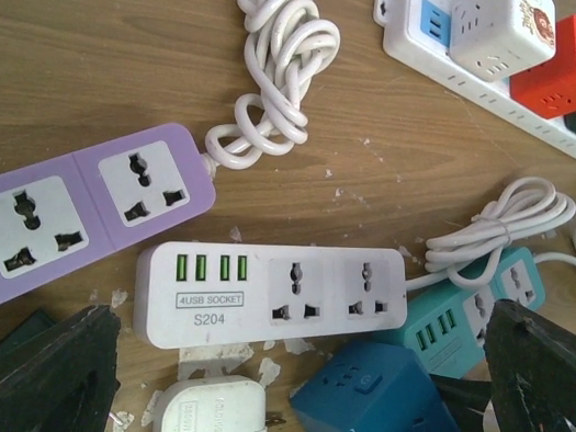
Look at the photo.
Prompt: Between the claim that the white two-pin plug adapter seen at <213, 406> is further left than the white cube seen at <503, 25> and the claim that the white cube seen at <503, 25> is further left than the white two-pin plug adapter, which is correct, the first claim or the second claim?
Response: the first claim

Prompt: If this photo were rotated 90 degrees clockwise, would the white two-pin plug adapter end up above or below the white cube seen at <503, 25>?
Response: above

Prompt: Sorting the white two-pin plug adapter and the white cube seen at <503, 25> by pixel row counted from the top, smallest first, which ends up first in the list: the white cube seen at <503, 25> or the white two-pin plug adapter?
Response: the white cube

